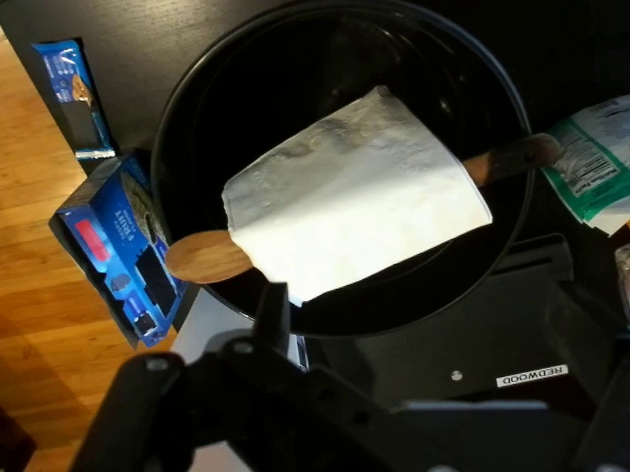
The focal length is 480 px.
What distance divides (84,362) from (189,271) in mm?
1893

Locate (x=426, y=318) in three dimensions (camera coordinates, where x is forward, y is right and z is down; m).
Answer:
(0.412, 0.096, 0.071)

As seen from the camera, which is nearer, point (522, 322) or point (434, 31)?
point (434, 31)

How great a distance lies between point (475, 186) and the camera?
31.9 cm

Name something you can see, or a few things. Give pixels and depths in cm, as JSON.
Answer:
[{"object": "napkin", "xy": [356, 200], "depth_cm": 32.6}, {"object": "black bin", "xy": [221, 115], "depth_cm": 41.7}, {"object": "blue box", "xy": [118, 253], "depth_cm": 55.4}, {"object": "wooden spoon", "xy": [208, 257], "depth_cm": 37.1}]

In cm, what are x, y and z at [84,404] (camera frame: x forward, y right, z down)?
(215.9, -101.6, 74.9)

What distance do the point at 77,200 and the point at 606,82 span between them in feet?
2.073

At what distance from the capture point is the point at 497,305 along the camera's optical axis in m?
0.753

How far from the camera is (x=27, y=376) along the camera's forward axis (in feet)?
6.774

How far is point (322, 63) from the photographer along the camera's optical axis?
0.564 meters

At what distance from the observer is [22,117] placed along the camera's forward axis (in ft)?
4.608

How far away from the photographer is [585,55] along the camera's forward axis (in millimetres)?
563

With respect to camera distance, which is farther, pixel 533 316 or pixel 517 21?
pixel 533 316

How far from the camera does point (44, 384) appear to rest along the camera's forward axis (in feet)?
6.857

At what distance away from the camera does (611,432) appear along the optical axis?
7.7 centimetres

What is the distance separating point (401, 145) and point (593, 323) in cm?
23.1

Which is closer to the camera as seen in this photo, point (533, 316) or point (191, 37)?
point (191, 37)

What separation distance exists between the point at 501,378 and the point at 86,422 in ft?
6.711
